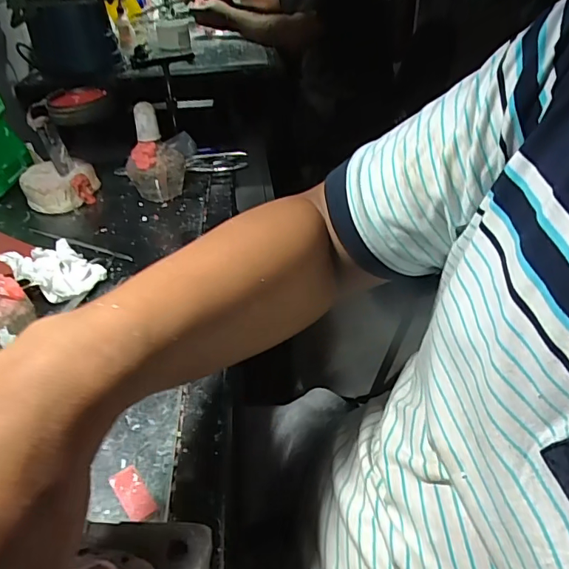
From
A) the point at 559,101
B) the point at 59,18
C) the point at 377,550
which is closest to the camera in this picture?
the point at 559,101

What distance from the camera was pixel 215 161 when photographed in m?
0.727

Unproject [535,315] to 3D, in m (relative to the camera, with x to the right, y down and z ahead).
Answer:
(0.113, 0.014, 0.216)

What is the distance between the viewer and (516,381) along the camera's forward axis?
22.4cm

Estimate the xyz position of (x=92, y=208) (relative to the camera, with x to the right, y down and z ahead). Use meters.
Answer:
(-0.252, -0.099, 0.627)

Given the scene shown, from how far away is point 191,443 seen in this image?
341mm

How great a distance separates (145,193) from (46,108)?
144mm

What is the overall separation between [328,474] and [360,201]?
0.667 feet

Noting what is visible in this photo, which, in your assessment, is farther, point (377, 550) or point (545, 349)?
point (377, 550)

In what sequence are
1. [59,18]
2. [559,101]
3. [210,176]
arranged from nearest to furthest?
[559,101]
[210,176]
[59,18]

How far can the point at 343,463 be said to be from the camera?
0.352 m

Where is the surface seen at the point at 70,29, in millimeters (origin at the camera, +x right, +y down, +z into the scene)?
(-460, -549, 1030)

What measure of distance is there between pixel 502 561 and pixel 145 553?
0.573 ft

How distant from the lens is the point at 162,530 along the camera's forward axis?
24.9cm

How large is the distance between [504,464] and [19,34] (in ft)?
4.390

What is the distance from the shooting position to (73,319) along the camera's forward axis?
0.218 metres

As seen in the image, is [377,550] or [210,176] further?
[210,176]

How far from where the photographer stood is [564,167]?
0.223 meters

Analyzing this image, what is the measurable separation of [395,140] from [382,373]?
1.041 m

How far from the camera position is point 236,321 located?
0.911 ft

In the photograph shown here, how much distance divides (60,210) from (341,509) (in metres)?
0.501

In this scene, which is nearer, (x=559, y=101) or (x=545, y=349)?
(x=545, y=349)

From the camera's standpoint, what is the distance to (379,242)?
12.66 inches
